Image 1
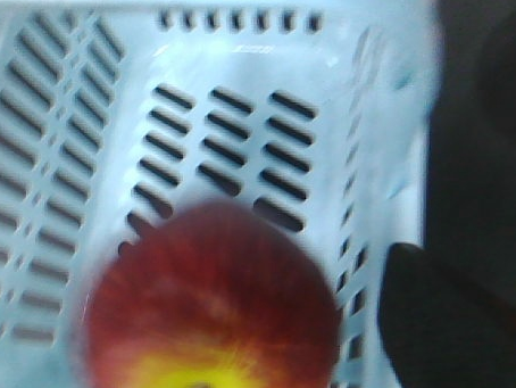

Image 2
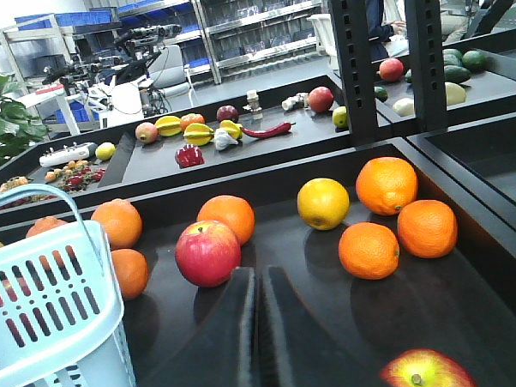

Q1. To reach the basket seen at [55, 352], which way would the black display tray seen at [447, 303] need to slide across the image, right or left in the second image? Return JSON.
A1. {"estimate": "left"}

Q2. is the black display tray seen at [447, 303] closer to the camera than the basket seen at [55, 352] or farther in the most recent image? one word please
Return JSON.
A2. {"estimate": "farther"}

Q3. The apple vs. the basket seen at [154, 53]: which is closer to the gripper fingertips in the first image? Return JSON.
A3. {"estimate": "apple"}

